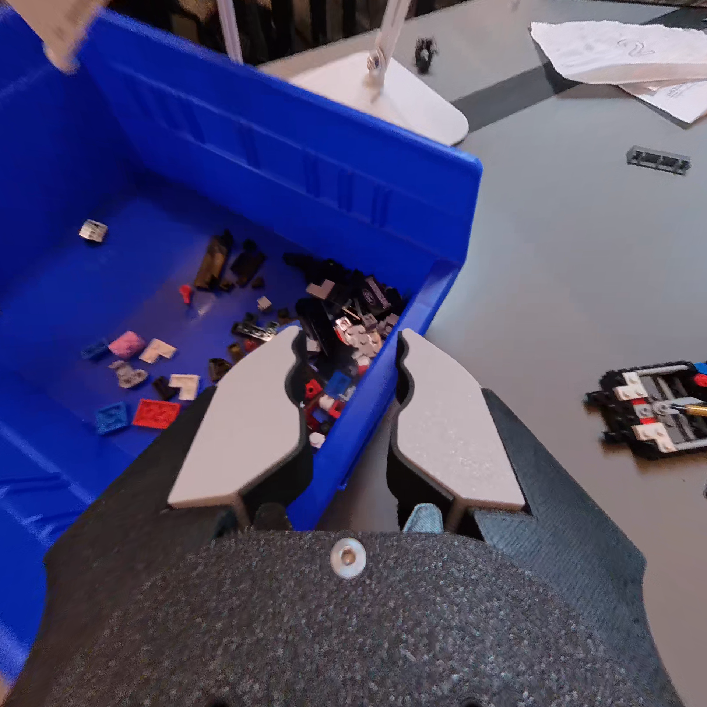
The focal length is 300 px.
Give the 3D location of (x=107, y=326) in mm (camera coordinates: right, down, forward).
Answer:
(-174, -19, 210)

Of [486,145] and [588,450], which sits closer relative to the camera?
[588,450]

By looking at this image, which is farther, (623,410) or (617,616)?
(623,410)

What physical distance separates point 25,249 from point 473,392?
1.045 feet

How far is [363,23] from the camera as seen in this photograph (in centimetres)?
165.0

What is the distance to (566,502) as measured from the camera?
0.203ft

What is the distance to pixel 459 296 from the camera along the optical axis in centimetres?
22.3

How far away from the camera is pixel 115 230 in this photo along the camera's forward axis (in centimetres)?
23.9

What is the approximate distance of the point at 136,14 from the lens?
1269 mm

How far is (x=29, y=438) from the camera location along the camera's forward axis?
140 mm

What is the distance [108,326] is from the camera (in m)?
0.210

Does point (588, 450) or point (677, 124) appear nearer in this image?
point (588, 450)

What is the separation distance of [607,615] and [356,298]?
0.188 m

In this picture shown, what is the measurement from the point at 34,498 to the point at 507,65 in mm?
516

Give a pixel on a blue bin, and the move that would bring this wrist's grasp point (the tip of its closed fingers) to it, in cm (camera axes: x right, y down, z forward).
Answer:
(382, 183), offset (1.7, -8.1, 1.5)

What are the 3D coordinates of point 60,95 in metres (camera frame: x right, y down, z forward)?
(-0.196, -0.172, 0.198)

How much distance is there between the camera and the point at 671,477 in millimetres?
177

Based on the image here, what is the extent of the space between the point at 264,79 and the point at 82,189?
0.611 ft
